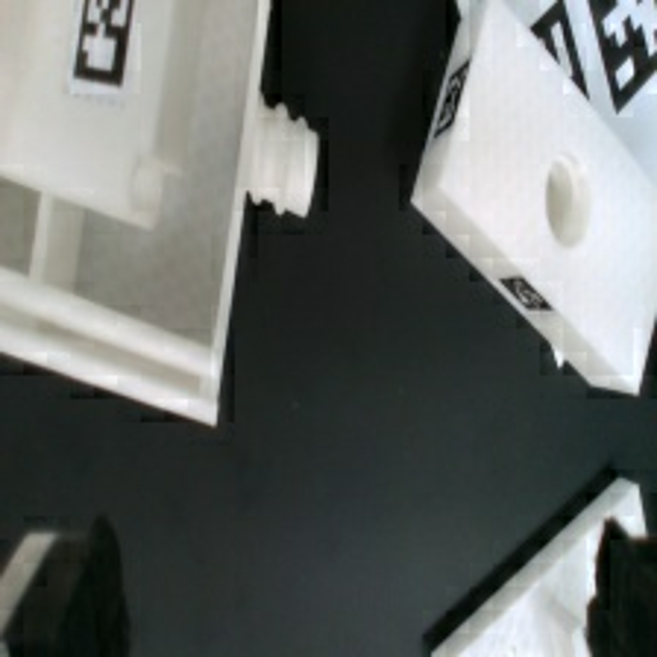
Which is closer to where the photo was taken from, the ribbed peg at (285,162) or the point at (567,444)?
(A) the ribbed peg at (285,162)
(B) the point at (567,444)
A
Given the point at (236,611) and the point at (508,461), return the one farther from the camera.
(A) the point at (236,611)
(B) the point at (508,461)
B
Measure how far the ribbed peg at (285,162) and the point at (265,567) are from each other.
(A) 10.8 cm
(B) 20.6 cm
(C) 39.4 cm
A
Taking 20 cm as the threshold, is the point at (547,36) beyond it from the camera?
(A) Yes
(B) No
A
